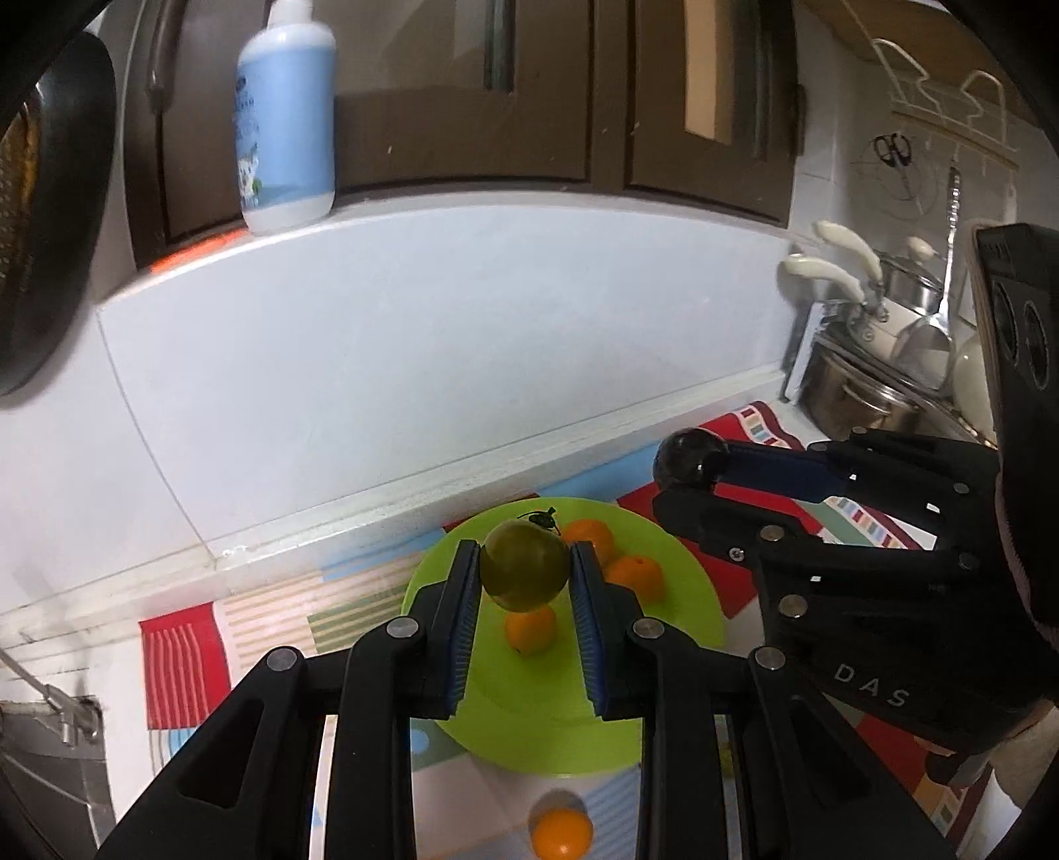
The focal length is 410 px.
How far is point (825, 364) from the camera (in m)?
0.435
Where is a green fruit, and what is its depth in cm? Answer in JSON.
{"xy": [523, 556], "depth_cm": 11.1}
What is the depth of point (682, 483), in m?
0.133
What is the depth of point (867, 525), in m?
0.324
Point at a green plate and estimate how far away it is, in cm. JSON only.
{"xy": [523, 715], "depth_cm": 20.3}
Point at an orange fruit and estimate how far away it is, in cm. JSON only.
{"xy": [634, 571], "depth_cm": 25.6}
